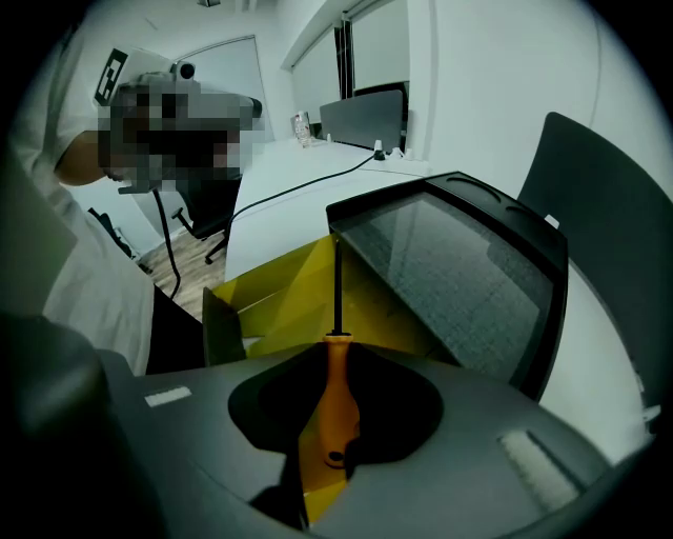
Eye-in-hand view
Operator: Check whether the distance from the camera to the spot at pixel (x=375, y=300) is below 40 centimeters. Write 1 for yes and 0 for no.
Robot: 1
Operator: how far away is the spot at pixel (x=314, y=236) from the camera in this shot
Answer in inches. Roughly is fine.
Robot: That's 10 inches.
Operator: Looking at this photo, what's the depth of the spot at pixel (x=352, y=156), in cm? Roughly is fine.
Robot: That's 58 centimeters.
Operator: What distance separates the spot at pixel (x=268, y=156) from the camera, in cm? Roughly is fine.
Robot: 85 centimeters, roughly.
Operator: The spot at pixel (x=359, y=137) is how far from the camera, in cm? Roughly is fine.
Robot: The spot at pixel (x=359, y=137) sits about 67 centimeters away.
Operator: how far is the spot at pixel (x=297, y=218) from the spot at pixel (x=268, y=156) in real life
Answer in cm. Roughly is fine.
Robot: Roughly 90 centimeters in a straight line.
